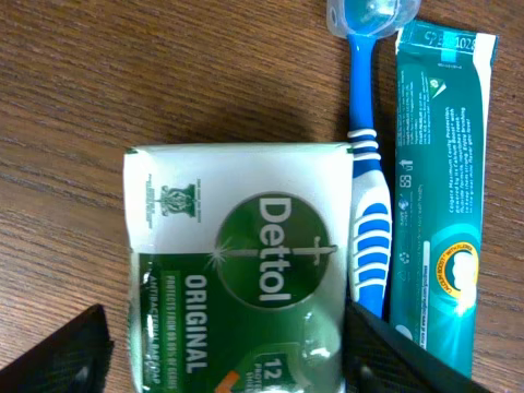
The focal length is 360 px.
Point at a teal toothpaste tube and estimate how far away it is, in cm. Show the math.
Location: (447, 55)
Opposite edges: (395, 194), (482, 201)
Apparent size = √((482 − 395)² + (201 − 194)²) = 87 px
True size ≈ 2.4 cm
Distance from the camera = focal length × true size / apparent size = 360 × 2.4 / 87 = 9.9 cm
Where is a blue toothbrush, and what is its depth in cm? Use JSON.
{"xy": [364, 21], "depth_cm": 9.4}
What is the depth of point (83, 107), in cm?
10.8
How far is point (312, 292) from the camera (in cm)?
8.4
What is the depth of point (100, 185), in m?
0.109
